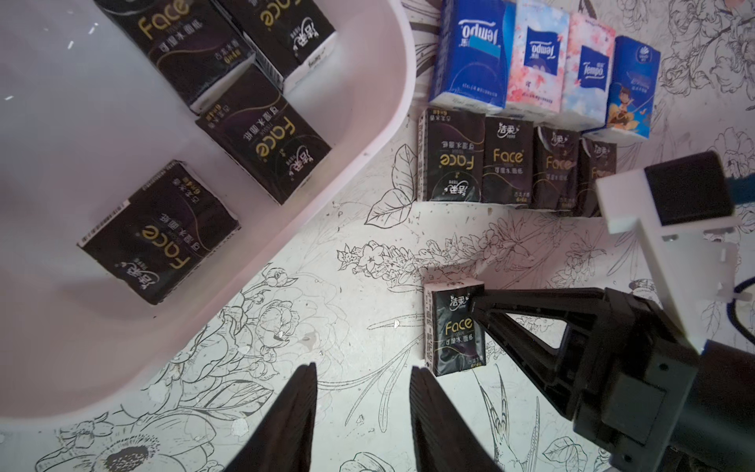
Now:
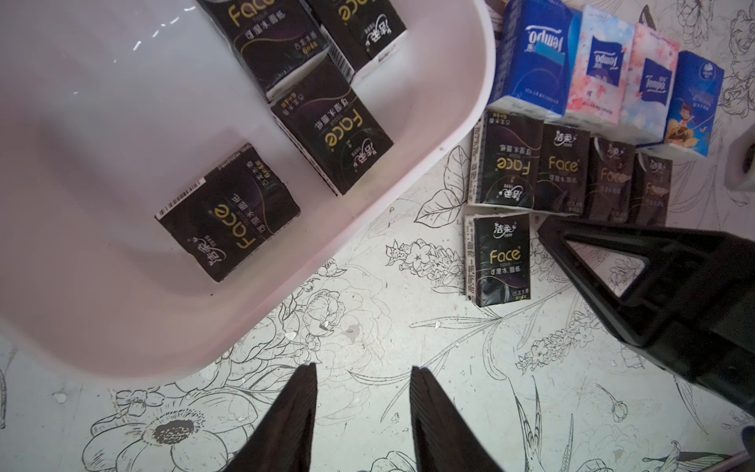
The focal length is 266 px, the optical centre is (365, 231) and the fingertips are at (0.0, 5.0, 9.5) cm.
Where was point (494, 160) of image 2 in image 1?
[437, 157]
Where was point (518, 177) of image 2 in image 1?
[462, 172]
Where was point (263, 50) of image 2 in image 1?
[180, 62]
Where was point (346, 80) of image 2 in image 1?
[276, 87]
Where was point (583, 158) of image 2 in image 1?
[528, 148]
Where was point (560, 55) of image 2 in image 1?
[496, 47]
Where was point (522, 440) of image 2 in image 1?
[489, 427]
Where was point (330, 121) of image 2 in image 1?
[260, 131]
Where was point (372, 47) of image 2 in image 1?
[300, 51]
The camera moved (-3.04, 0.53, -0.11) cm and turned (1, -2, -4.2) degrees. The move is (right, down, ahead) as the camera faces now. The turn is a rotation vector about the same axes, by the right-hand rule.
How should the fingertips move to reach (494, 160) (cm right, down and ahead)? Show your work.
Match in image 1: (437, 157)
Lens distortion: small
Corrected for the turn = (437, 157) rotated by (-1, 2, 4.2) degrees = (452, 167)
Shift in x = 452 - 494 = -42 px
Pixels from centre = 452 - 365 = 87 px
Depth = (focal length * move right - pixels from centre * move ahead) / shift = (266 * (-3.04) - 87 * (-0.11)) / (-42) = (-808.64 - (-9.57)) / (-42) = -799.07 / (-42) = 19.0 cm
Right of the camera ≈ 9.3 cm
Down from the camera ≈ -4.8 cm
Offset = (right, down, depth) - fingertips = (9.3, -4.8, 19.0) - (0.0, 5.0, 9.5) = (9.3, -9.8, 9.5) cm
Would closing now pinch that exact spot? no
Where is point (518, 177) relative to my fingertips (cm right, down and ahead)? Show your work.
Match in image 1: (462, 172)
Lens distortion: small
Corrected for the turn = (462, 172) rotated by (-1, 2, 4.2) degrees = (476, 184)
Shift in x = 476 - 518 = -42 px
Pixels from centre = 476 - 365 = 111 px
Depth = (focal length * move right - pixels from centre * move ahead) / shift = (266 * (-3.04) - 111 * (-0.11)) / (-42) = (-808.64 - (-12.21)) / (-42) = -796.43 / (-42) = 19.0 cm
Right of the camera ≈ 11.0 cm
Down from the camera ≈ -3.7 cm
Offset = (right, down, depth) - fingertips = (11.0, -3.7, 19.0) - (0.0, 5.0, 9.5) = (11.0, -8.7, 9.5) cm
Would closing now pinch that exact spot? no
